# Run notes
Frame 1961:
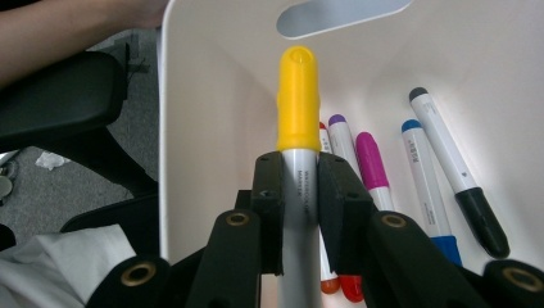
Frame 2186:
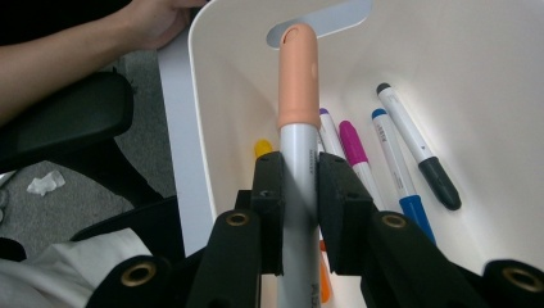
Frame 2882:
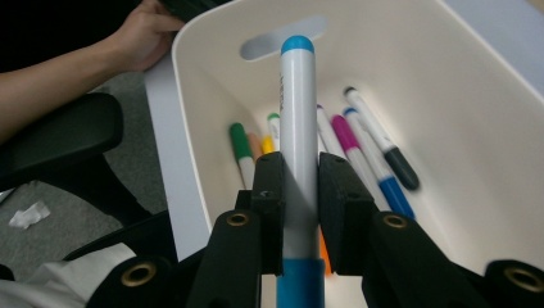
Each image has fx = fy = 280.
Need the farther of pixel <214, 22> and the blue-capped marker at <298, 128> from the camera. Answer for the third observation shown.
pixel <214, 22>
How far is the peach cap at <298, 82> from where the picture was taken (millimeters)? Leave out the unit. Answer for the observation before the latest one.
104
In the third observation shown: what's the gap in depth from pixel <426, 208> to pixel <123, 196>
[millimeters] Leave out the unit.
235
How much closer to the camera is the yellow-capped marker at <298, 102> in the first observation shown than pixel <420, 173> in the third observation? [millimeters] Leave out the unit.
154
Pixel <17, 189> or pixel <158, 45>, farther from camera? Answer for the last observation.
pixel <17, 189>
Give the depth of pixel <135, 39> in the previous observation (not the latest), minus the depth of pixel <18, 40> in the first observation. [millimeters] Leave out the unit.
61
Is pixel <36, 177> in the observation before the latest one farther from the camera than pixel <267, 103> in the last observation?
Yes.
